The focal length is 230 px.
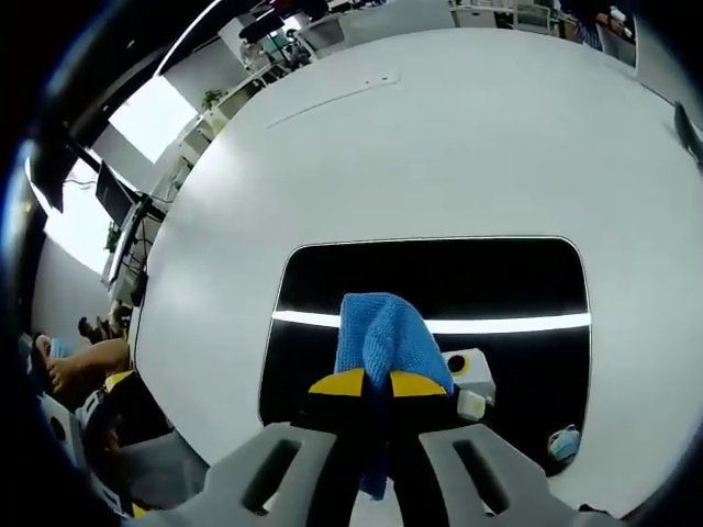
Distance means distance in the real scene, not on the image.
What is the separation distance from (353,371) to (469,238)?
11.0cm

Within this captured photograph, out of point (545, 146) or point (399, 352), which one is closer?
point (399, 352)

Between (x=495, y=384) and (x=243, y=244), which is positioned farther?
(x=243, y=244)

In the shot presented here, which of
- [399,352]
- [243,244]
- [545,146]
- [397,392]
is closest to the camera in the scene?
[397,392]

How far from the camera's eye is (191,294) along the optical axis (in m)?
0.249

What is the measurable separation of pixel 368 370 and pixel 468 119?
0.841ft

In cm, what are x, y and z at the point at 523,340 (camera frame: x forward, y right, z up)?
(10.4, 9.1, -4.2)

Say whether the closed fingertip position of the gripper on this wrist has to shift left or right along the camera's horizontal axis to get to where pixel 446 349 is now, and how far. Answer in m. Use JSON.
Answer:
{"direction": "right", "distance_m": 0.036}

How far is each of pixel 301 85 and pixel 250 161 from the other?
1.135 ft

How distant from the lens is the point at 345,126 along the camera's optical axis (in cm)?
26.3

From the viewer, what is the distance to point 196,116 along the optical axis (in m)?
2.959

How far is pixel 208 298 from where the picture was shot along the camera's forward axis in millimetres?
229

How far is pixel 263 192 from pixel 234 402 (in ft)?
0.798

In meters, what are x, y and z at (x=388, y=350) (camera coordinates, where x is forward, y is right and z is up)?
(0.103, 0.012, -0.039)

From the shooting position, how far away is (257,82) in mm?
2533

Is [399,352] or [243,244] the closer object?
[399,352]

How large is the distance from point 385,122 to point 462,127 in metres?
0.095

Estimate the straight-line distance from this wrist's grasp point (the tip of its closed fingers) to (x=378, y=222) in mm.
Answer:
104

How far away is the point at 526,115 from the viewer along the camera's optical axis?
170 millimetres

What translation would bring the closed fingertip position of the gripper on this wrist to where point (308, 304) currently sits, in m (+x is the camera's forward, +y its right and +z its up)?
(0.041, -0.052, 0.028)

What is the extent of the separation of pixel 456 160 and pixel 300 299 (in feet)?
0.579

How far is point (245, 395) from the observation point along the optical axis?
16.0 centimetres

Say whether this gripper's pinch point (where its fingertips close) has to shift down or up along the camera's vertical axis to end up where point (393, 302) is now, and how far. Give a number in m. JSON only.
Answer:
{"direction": "up", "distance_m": 0.038}

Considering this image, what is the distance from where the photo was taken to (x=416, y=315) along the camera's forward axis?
115mm

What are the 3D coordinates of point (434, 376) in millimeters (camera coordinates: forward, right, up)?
(100, 35, -53)

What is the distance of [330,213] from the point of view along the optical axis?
20.2 cm

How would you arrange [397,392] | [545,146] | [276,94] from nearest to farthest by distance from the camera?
1. [397,392]
2. [545,146]
3. [276,94]
